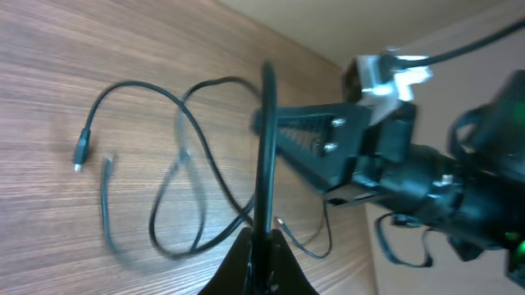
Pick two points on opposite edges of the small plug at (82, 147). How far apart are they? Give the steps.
Physical span ≈ 5.4 cm
Edge pixels: (77, 171), (86, 129)
Span in the image = √((86 − 77)² + (171 − 129)²) = 43 px
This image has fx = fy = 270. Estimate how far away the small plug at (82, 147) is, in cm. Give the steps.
Depth = focal length × physical span ÷ span in the image = 270 × 5.4 ÷ 43 = 33.9 cm
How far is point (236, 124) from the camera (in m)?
0.530
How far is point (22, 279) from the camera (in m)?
0.277
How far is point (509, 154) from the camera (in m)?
0.172
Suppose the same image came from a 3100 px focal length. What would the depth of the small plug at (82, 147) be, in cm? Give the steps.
Depth = focal length × physical span ÷ span in the image = 3100 × 5.4 ÷ 43 = 389.3 cm
